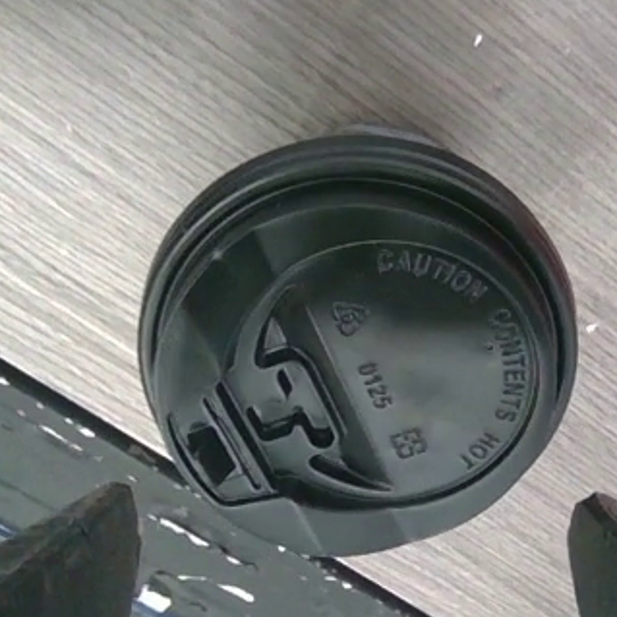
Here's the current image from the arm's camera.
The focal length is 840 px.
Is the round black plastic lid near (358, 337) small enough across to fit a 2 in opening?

no

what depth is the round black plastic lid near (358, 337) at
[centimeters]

15.7

